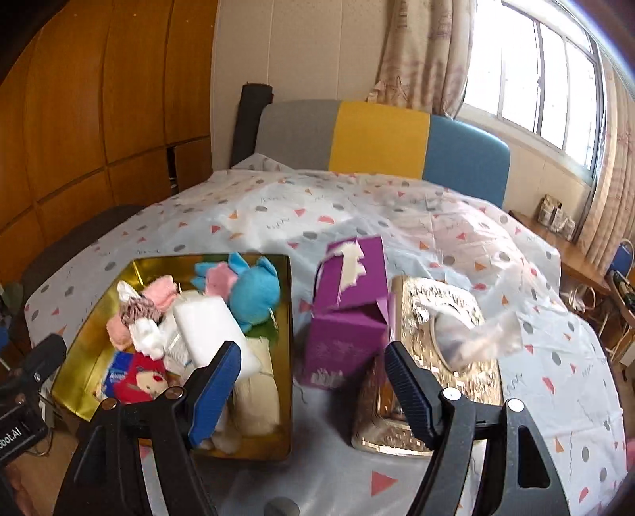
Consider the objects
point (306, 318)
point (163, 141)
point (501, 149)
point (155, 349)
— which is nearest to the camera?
point (155, 349)

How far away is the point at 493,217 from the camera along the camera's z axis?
62.8 cm

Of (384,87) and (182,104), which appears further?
(182,104)

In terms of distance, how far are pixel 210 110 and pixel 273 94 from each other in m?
0.479

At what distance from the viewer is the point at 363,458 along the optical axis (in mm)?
184

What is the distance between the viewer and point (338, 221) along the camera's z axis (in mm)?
573

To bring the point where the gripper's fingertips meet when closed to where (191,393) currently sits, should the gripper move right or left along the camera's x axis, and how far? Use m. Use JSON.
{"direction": "left", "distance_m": 0.043}

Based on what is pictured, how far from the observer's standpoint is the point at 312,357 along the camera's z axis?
210 millimetres

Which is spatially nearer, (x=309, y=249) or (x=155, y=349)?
(x=155, y=349)

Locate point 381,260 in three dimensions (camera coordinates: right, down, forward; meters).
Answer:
(0.059, -0.014, 0.200)

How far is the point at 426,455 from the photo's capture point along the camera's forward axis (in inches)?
6.71

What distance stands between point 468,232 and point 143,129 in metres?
1.401

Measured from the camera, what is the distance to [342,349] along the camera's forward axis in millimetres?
196

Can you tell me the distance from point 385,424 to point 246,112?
52.88 inches

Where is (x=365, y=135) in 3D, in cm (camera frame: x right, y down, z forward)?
(21.6, -57.0, 84.6)

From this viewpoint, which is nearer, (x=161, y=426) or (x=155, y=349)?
(x=161, y=426)

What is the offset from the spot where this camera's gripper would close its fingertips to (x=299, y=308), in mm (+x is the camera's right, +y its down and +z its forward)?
(-19, 8, 216)

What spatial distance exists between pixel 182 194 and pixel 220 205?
1.128 ft

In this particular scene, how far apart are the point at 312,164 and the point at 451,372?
3.185ft

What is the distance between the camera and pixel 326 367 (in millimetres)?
217

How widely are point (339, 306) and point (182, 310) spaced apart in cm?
15.7

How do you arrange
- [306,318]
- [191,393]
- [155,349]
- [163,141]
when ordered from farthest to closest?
[163,141]
[306,318]
[155,349]
[191,393]

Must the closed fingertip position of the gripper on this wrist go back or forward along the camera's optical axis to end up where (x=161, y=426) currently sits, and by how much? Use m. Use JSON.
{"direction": "back", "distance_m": 0.077}

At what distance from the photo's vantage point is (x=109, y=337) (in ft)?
0.853

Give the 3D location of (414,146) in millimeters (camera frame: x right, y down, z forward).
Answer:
(402, -512, 797)

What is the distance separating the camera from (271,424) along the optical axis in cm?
18.6

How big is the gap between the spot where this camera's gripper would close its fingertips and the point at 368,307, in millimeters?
70
